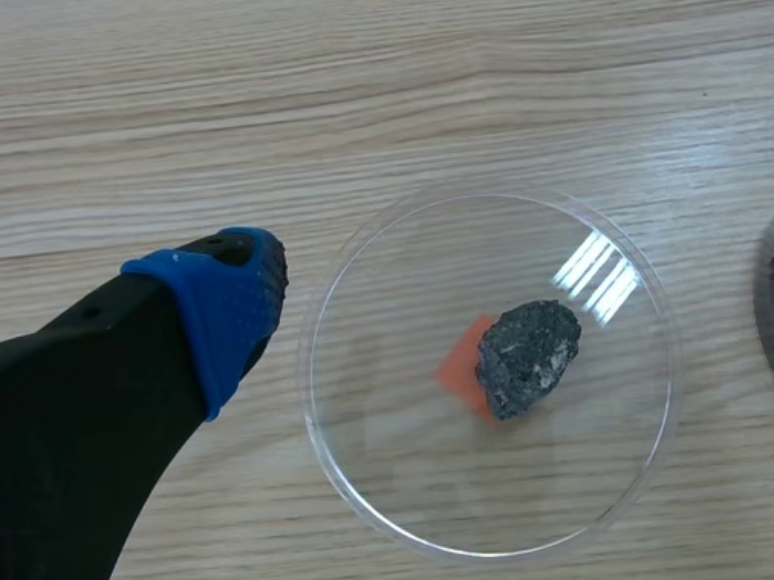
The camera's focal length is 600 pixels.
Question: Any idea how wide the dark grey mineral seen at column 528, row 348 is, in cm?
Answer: Something like 2.1 cm.

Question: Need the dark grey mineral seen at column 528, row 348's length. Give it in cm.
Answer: I'd put the dark grey mineral seen at column 528, row 348 at 3.0 cm.

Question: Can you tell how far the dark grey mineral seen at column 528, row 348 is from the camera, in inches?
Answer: Depth: 5.6 in.

